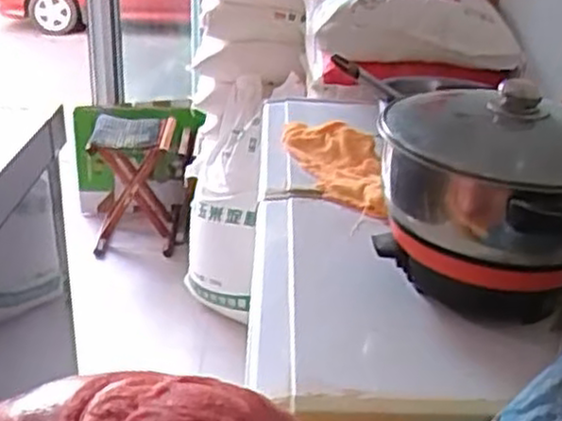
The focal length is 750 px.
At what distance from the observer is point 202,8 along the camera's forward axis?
237.6 centimetres

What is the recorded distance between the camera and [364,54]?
1.63 metres

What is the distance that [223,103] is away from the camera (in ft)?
8.00

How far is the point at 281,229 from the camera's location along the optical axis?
1169 mm

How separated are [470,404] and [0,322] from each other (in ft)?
5.84

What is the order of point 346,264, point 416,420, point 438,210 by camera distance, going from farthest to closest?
point 346,264 → point 438,210 → point 416,420

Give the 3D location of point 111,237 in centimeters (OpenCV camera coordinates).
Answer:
(-63.6, 10.1, 286.5)

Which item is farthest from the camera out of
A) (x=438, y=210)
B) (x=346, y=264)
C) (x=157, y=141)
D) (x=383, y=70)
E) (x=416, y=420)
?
(x=157, y=141)

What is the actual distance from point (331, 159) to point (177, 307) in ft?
5.00

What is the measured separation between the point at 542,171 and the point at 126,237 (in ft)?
7.38

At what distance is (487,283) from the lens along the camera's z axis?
779mm

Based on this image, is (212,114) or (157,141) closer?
(212,114)

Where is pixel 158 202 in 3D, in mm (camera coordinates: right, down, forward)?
(-476, -32, 2943)

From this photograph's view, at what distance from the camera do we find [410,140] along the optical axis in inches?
30.64

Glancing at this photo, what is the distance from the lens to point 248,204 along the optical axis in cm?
228.0

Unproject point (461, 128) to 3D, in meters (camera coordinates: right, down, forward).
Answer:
(0.196, -0.089, 0.803)

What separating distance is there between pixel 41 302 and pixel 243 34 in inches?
39.74

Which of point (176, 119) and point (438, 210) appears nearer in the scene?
point (438, 210)

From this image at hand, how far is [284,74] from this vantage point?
93.10 inches

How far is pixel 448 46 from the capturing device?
1.57 metres

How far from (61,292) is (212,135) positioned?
708 millimetres

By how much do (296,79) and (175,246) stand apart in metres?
0.88

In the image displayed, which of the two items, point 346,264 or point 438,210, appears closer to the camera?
point 438,210
